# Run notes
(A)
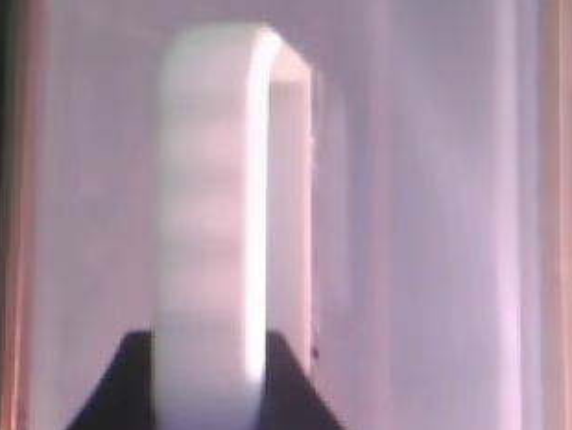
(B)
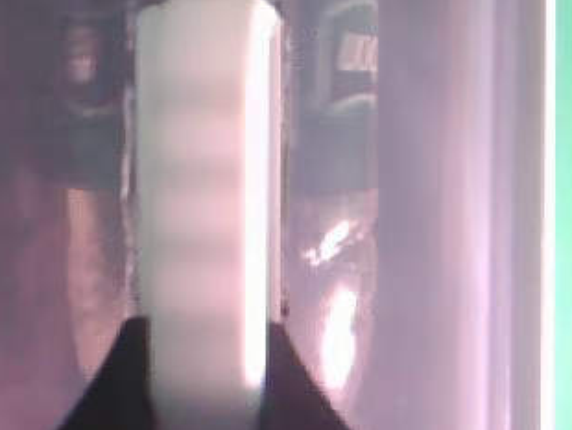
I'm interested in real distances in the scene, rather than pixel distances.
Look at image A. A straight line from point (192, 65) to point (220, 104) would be 6 mm long.
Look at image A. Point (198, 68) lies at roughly 101 mm from the camera.
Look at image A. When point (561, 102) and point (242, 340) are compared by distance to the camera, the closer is point (242, 340).
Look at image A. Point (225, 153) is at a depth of 100 mm.
